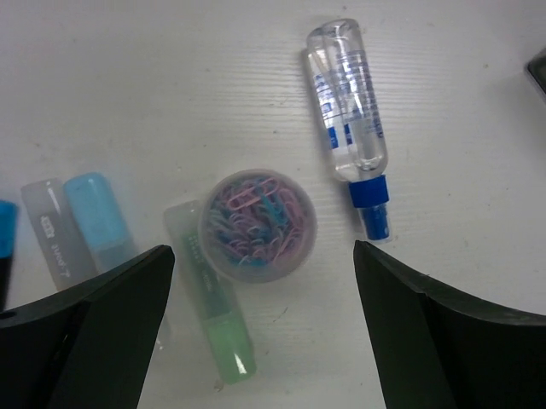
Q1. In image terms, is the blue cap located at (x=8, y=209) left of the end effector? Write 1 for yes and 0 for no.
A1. 1

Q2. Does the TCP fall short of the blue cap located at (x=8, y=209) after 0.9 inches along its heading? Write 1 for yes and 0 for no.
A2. 1

